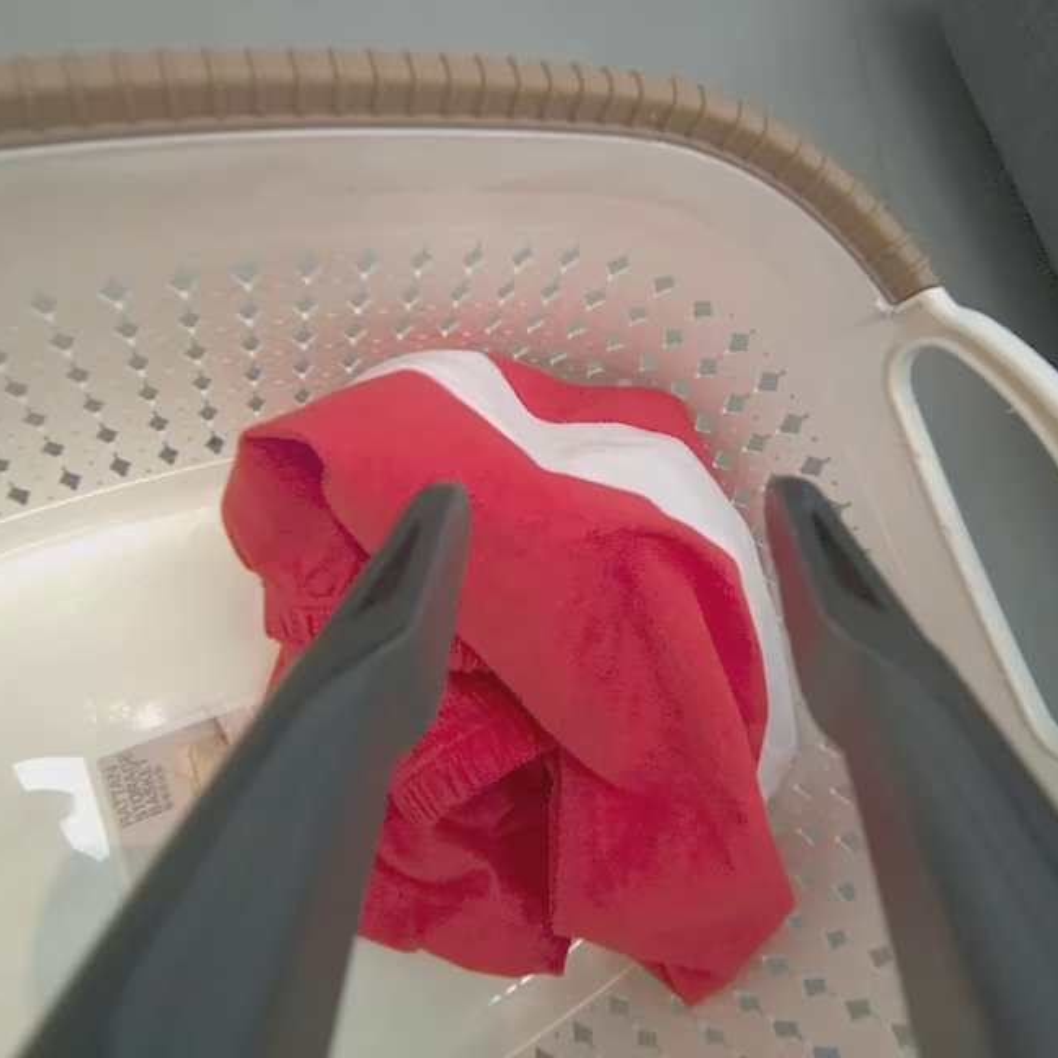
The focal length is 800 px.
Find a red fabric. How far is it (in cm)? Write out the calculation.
Location: (575, 818)
Edge pixels: (423, 375), (614, 949)
Size in pixels = sqrt((614 - 423)**2 + (949 - 375)**2) = 605 px
Physical size ~ 14.3 cm
Distance = focal length * physical size / size in pixels = 800 * 14.3 / 605 = 18.9 cm
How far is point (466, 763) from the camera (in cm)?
20.5
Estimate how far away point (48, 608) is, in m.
0.22
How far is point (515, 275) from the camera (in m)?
0.21
